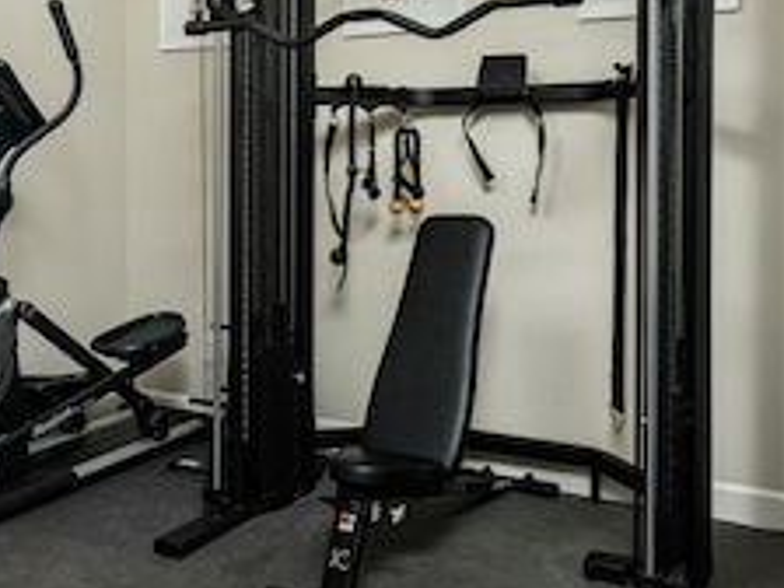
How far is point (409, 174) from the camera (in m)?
3.695
